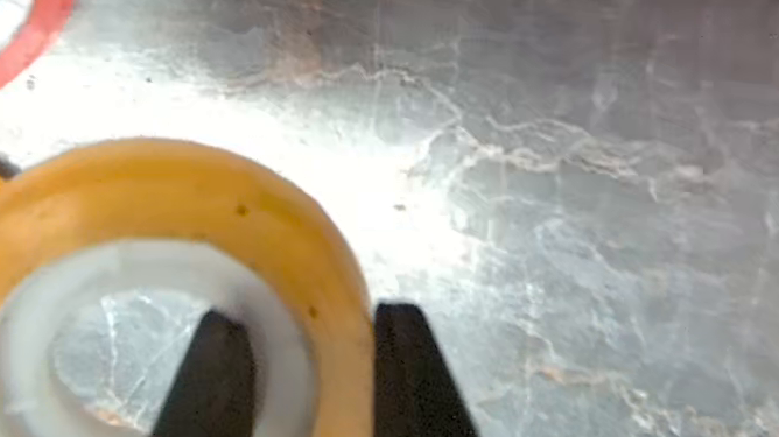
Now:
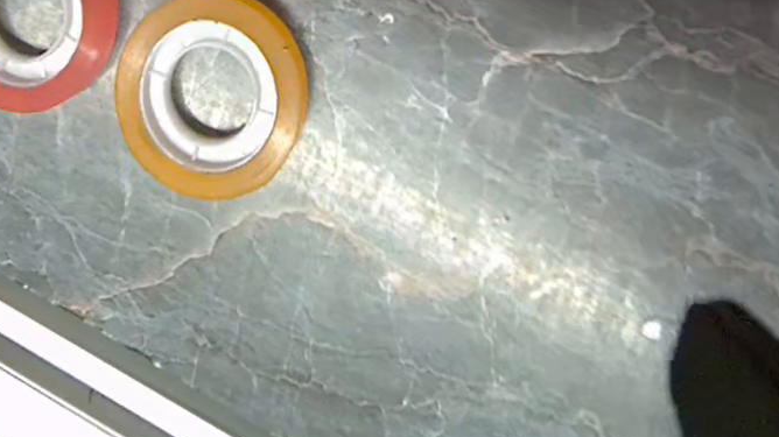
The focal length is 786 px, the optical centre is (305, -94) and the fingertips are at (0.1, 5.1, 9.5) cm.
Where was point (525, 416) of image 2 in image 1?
out of view
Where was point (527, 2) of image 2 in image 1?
[316, 123]
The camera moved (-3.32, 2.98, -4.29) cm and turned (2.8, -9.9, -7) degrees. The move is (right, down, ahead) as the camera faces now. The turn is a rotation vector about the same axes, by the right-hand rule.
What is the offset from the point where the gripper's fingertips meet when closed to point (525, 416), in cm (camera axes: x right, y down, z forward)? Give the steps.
In image 1: out of view, so can't triangulate
Depth by eye ≈ 21.3 cm
Right of the camera ≈ 6.0 cm
Down from the camera ≈ 12.9 cm
From the fingertips = (right, down, depth) − fingertips = (6.0, 12.9, 21.3) − (0.1, 5.1, 9.5) = (5.9, 7.8, 11.8) cm
Is that point where the fingertips would close? no
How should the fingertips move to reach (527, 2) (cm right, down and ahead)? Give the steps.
In image 1: (316, 123)
Lens distortion: small
Corrected for the turn = (316, 123) rotated by (-2.8, 9.9, 7) degrees = (424, 177)
Parallax in y = 177 − 2 = 175 px
Pixels from centre = 177 − (-94) = 271 px
Depth = (focal length × move down − pixels from centre × move ahead) / parallax = (786 × 2.98 − 271 × (-4.29)) / 175 = (2342.28 − (-1162.59)) / 175 = 3504.87 / 175 = 20.0 cm
Right of the camera ≈ 5.6 cm
Down from the camera ≈ 2.3 cm
From the fingertips = (right, down, depth) − fingertips = (5.6, 2.3, 20.0) − (0.1, 5.1, 9.5) = (5.5, -2.8, 10.5) cm
Is that point where the fingertips would close? no
